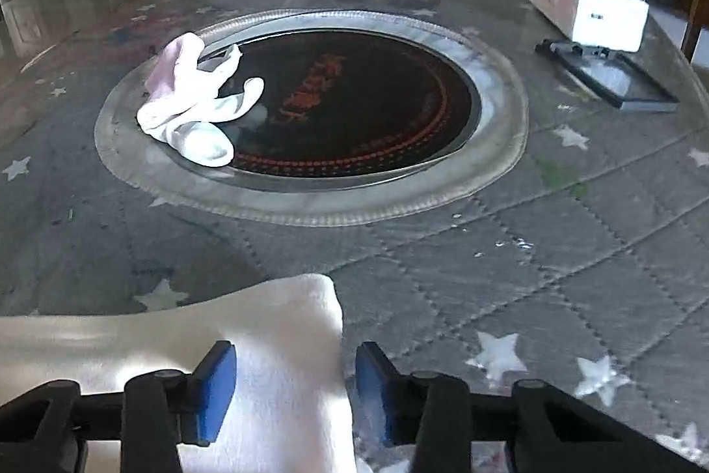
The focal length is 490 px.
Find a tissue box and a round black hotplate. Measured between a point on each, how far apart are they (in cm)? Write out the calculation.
Tissue box: pixel (593, 15), depth ≈ 35.3 cm
Round black hotplate: pixel (351, 103), depth ≈ 32.6 cm
Difference across the image ≈ 26.4 cm
Depth difference = 35.3 - 32.6 = 2.7 cm
Distance = sqrt(difference across the image^2 + depth difference^2) = sqrt(26.4^2 + 2.7^2) = 26.5 cm
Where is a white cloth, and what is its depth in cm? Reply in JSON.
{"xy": [289, 388], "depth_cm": 15.0}
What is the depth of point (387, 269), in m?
0.213
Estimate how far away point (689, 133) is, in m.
0.276
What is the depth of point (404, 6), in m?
0.461
